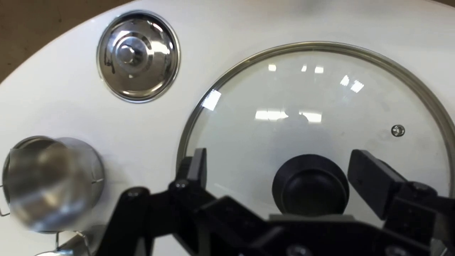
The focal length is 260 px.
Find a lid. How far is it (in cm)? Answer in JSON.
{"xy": [138, 58], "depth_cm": 26.8}
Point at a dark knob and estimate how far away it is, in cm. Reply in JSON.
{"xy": [310, 186], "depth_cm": 19.2}
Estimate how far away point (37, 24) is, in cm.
115.7
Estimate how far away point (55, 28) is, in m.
1.140
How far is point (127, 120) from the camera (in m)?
0.283
